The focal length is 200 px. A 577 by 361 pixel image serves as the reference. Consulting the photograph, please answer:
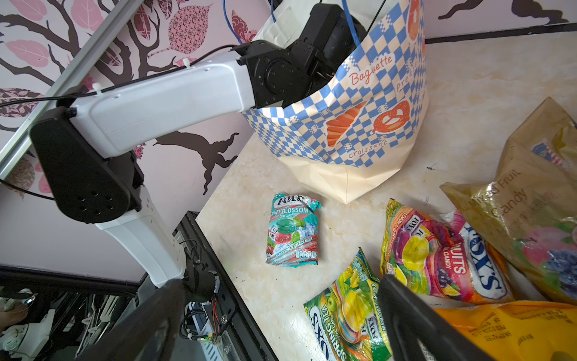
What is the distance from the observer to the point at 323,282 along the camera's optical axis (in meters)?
0.371

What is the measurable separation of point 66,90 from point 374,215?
69.9 centimetres

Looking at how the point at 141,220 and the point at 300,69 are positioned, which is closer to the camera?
the point at 300,69

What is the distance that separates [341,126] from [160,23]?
1.924 feet

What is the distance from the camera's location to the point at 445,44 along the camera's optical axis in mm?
455

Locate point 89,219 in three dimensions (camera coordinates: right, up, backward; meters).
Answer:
(-0.228, -0.054, -0.242)

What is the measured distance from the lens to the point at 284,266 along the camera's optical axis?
43.0 cm

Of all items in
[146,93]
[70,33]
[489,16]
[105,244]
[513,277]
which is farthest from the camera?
[105,244]

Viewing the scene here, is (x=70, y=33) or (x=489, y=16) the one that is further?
(x=70, y=33)

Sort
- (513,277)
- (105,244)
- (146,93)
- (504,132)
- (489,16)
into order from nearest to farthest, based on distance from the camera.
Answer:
(146,93)
(513,277)
(504,132)
(489,16)
(105,244)

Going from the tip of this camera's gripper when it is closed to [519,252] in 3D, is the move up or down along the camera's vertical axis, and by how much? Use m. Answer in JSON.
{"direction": "down", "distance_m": 0.029}

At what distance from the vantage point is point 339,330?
0.282 metres

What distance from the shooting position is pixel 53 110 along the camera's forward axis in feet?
0.647

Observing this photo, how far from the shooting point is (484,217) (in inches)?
9.02

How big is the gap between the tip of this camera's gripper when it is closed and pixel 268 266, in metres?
0.387

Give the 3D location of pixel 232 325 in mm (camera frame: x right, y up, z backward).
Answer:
(-102, -309, -434)

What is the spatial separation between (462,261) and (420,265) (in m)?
0.044

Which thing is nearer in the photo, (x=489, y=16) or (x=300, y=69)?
(x=300, y=69)

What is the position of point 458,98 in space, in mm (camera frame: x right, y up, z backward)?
(340, 130, -385)

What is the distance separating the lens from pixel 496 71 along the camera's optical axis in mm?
370

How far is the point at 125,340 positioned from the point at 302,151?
23.8 centimetres

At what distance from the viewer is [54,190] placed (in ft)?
0.694

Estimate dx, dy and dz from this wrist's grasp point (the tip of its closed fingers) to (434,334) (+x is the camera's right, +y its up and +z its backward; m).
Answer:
(0.048, 0.004, 0.032)

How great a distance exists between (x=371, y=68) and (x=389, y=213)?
21.5 cm

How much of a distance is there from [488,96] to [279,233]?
45.2 centimetres

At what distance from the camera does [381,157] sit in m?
0.285

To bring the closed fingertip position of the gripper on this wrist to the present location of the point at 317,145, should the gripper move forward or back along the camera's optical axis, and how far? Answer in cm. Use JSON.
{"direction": "forward", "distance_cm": 15.2}
